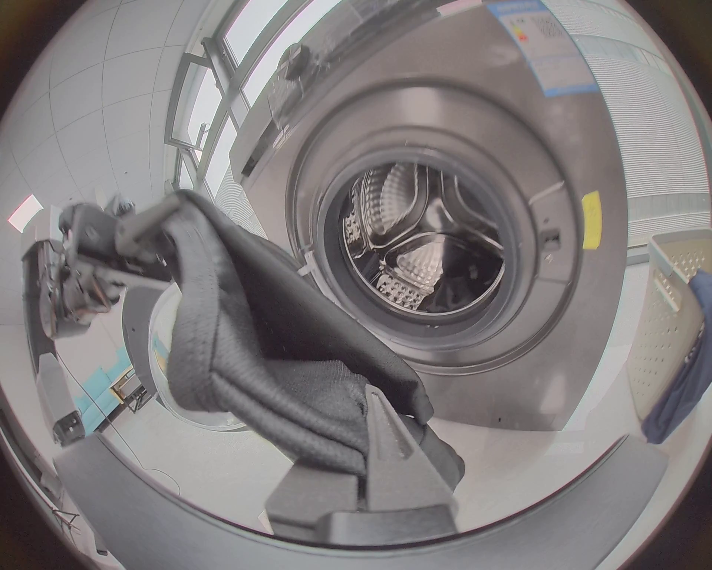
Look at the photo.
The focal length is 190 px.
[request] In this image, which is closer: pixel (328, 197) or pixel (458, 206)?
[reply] pixel (328, 197)
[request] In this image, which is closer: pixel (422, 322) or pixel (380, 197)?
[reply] pixel (422, 322)
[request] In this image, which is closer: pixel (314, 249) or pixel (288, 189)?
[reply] pixel (288, 189)
